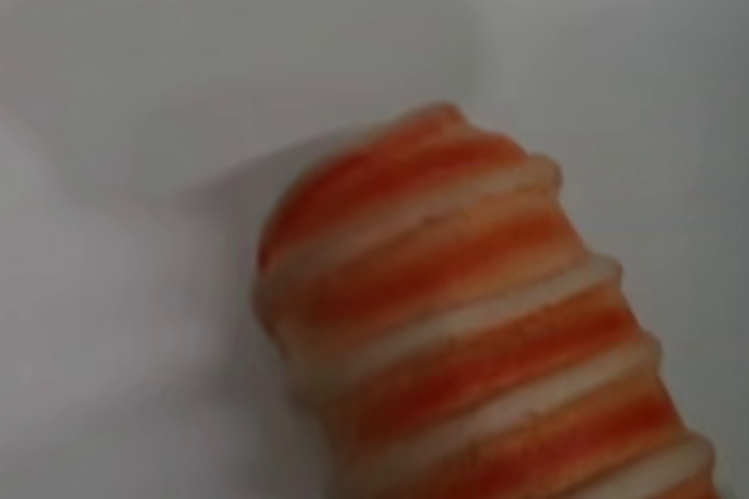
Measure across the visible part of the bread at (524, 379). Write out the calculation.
Actual span ≈ 5.8 cm
Edge pixels: (331, 480), (638, 321)
Span in the image = √((638 - 331)² + (480 - 321)²) = 346 px
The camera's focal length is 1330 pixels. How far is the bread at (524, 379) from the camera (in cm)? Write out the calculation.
Distance = focal length · actual span / span in the image = 1330 · 5.8 / 346 = 22.3 cm
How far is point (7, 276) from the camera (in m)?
0.264
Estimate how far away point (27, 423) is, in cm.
25.4
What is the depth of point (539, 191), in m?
0.234
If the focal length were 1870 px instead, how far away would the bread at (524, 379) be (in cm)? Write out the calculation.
Distance = focal length · actual span / span in the image = 1870 · 5.8 / 346 = 31.3 cm
